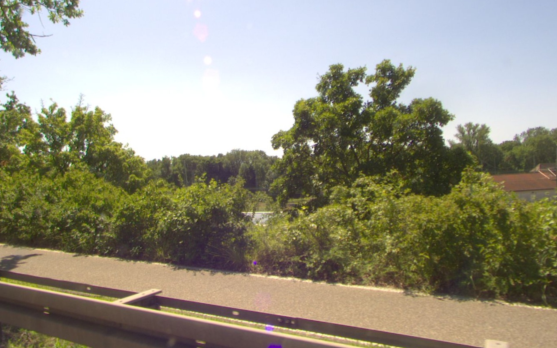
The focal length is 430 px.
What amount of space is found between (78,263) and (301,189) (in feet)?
26.9

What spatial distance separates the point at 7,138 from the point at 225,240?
1423cm

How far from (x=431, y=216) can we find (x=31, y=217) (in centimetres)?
861

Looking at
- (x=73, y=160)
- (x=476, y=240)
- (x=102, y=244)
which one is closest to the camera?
(x=476, y=240)

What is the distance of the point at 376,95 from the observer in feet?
44.8

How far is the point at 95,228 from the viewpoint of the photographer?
8325mm

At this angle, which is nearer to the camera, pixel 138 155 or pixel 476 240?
pixel 476 240

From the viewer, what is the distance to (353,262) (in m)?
6.24

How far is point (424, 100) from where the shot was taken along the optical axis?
12499 millimetres

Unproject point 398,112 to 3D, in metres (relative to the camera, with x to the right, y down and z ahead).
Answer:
(2.99, -1.48, 11.24)

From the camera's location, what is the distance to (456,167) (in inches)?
453

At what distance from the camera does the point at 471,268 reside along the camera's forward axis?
551cm

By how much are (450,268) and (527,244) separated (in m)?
0.89

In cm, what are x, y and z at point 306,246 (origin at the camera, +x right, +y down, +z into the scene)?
(42, 107, 657)

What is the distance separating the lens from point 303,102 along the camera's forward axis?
13.3 m

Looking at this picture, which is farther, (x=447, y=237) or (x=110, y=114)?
(x=110, y=114)

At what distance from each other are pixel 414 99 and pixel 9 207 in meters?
11.1

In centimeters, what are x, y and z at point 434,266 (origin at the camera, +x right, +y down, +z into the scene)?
(195, 113, 559)

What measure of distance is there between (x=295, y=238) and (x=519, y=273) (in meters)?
2.76

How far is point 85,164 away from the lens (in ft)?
42.1

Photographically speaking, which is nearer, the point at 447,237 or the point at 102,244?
the point at 447,237

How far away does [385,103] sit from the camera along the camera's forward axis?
529 inches

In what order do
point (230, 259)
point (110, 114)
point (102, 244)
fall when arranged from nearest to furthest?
point (230, 259)
point (102, 244)
point (110, 114)
